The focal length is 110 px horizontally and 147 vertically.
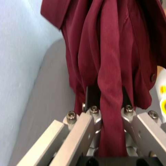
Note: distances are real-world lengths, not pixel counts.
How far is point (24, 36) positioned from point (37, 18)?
151 mm

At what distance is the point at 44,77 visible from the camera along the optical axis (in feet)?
2.156

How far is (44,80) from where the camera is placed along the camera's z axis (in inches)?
25.33

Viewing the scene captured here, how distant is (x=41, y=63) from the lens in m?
0.737

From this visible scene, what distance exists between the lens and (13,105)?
0.538 metres

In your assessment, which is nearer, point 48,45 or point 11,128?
point 11,128

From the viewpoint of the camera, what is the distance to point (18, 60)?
0.584 metres

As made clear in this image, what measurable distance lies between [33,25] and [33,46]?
0.098 metres

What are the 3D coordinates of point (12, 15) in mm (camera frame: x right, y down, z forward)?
(-341, -249, 578)

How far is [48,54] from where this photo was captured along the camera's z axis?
30.18 inches

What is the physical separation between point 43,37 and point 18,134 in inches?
18.56

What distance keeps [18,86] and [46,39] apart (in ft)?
1.101

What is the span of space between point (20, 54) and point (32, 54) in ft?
0.257

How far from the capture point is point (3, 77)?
50.8cm

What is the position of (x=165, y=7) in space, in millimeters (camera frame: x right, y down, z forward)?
(972, -670, 1236)

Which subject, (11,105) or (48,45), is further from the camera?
(48,45)

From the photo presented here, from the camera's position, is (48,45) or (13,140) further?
(48,45)

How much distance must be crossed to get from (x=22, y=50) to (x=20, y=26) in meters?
0.093

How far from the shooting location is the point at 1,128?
48.2 cm

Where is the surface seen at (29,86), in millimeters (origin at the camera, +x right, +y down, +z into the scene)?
(-290, 16, 633)

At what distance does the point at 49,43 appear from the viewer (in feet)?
2.690
